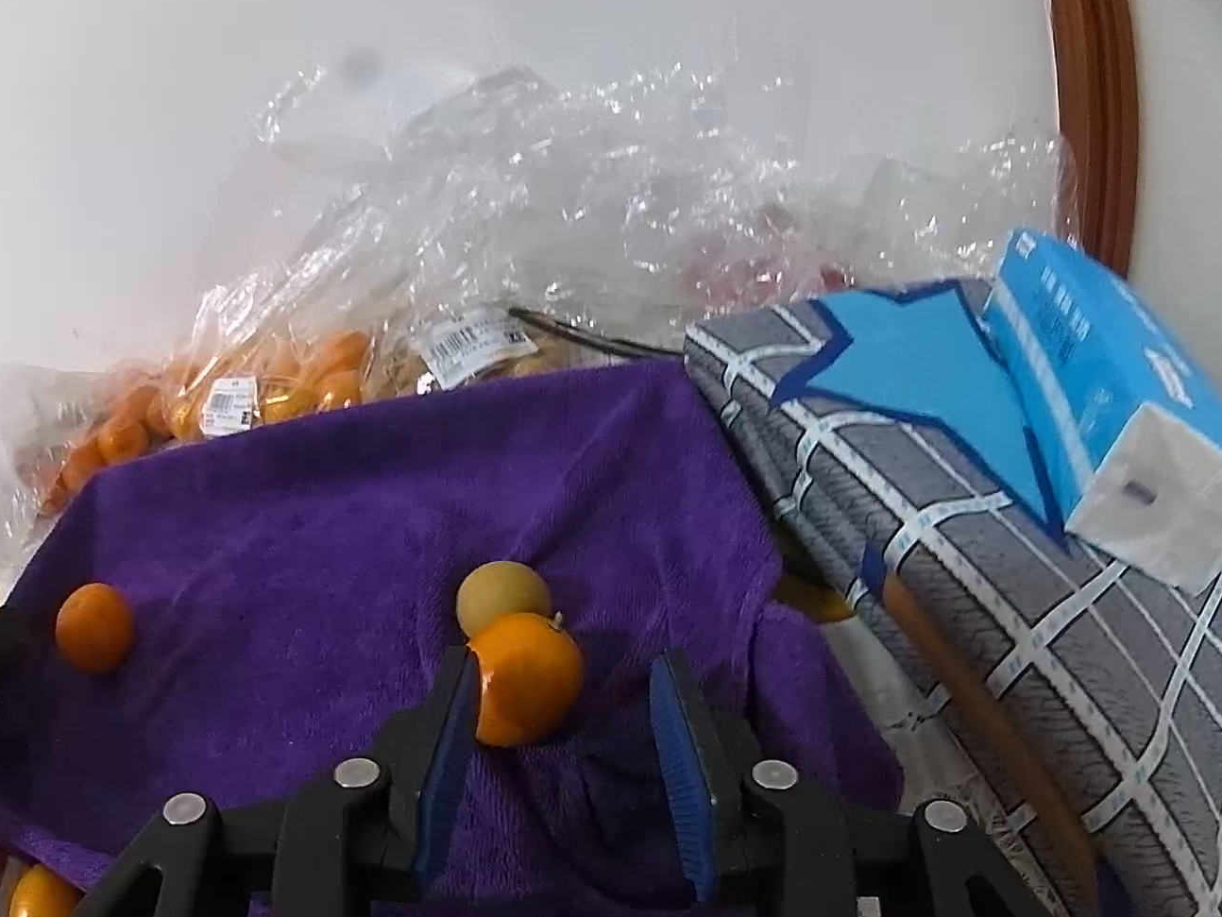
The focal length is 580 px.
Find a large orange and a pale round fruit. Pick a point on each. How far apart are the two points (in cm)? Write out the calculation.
Large orange: at (531, 659), depth ≈ 13.7 cm
Pale round fruit: at (504, 587), depth ≈ 16.2 cm
Offset in the image plane ≈ 1.7 cm
Depth offset = 16.2 − 13.7 = 2.5 cm
Straight-line distance = √(offset in the image plane² + depth offset²) = √(1.7² + 2.5²) = 3.0 cm
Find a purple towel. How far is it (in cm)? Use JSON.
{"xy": [289, 566], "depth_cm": 22.1}
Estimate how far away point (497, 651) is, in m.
0.138
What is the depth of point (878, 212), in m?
0.301
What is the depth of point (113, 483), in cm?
25.3
